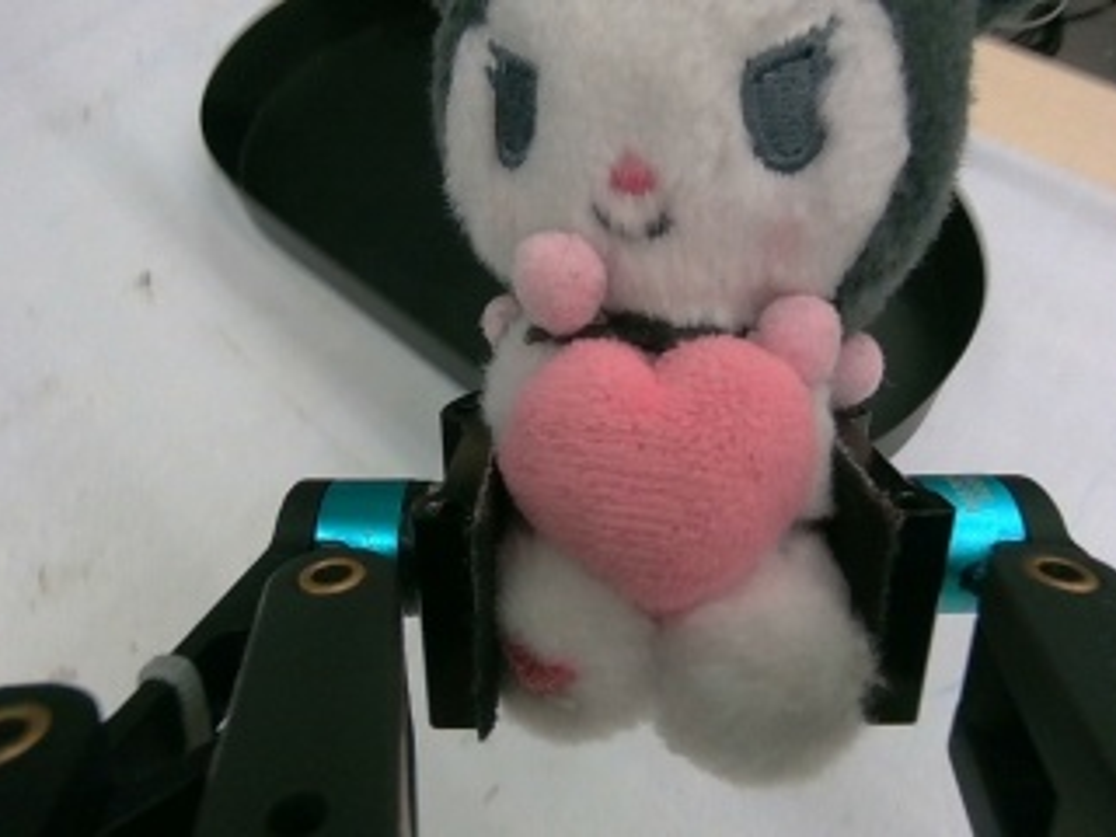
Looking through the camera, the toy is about 0.067 m away.
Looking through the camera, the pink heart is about 0.069 m away.
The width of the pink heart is 0.028 m.
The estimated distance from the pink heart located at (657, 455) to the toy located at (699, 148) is 0.028 m.
